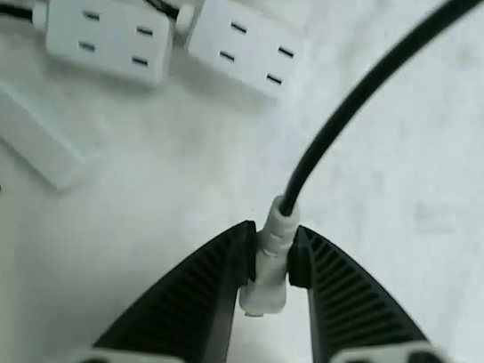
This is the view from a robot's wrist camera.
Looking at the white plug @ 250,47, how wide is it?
Approximately 2.8 cm.
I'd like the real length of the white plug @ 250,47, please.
Approximately 4.5 cm.
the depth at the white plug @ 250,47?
Approximately 16.9 cm.
